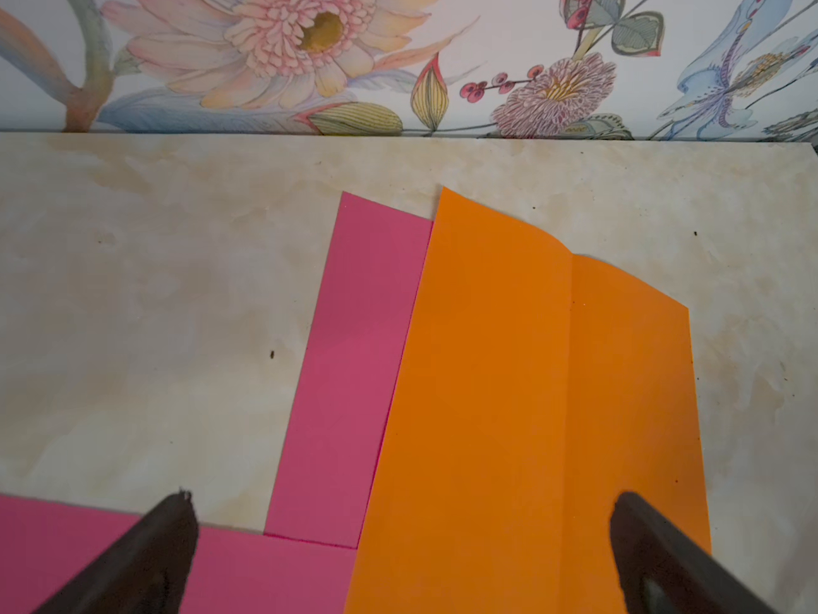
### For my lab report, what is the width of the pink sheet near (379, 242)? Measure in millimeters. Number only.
46

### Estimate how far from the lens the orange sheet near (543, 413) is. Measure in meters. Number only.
0.240

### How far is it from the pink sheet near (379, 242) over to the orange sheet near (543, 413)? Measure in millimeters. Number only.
130

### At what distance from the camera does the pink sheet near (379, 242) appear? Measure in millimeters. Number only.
243

